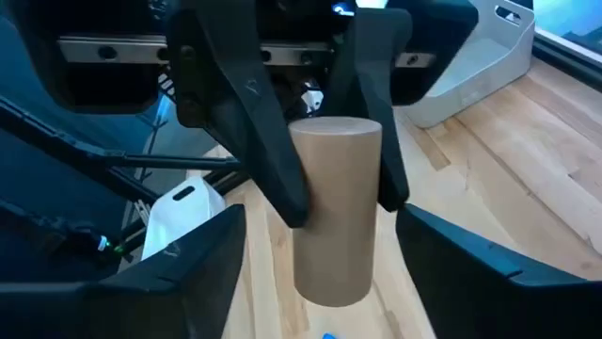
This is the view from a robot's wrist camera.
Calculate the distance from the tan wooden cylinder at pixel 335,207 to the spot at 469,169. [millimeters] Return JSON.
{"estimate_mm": 378}
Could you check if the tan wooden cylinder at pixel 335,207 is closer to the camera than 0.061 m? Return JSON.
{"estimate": false}
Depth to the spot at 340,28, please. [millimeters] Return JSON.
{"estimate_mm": 142}
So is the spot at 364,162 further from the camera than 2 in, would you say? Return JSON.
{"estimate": true}
